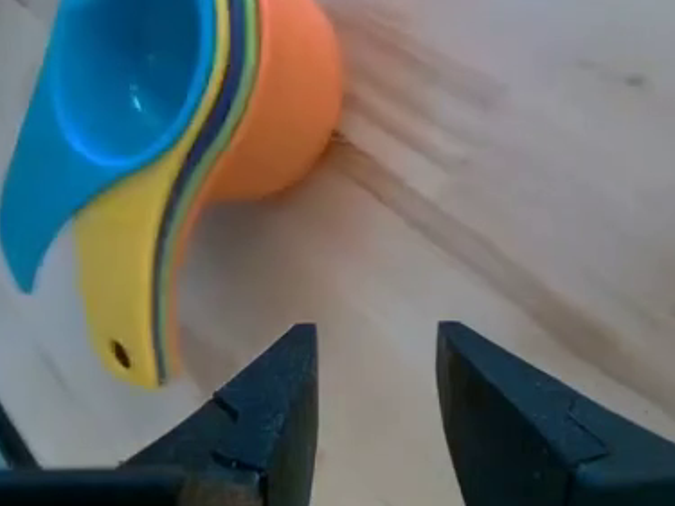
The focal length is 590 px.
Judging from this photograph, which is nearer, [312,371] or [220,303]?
[312,371]

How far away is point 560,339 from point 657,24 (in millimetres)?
87

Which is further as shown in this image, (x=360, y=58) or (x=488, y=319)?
(x=360, y=58)

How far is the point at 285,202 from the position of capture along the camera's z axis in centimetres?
21.3

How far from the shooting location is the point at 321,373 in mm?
205

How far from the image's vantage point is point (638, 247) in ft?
0.502

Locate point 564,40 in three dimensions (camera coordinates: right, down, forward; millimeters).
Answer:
(63, -59, 162)

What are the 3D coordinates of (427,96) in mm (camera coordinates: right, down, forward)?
(28, -49, 184)

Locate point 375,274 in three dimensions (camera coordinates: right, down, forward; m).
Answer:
(0.013, 0.007, 0.194)

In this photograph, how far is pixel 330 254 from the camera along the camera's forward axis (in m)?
0.203

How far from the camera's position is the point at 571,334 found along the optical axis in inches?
6.37

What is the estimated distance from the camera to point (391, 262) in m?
0.191

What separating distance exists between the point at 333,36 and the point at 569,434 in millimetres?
164

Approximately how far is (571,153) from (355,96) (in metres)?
0.073

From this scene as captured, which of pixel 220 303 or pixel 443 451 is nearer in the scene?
pixel 443 451

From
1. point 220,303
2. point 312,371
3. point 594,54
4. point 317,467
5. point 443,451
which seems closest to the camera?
point 312,371

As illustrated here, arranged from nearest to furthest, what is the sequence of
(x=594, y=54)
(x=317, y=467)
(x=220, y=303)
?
1. (x=594, y=54)
2. (x=317, y=467)
3. (x=220, y=303)

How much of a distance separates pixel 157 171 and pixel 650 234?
131 millimetres

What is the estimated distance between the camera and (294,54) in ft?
0.553

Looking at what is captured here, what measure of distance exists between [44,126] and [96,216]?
0.119 feet

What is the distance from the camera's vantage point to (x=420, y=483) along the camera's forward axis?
186 mm

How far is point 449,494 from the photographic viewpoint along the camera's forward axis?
0.181 metres
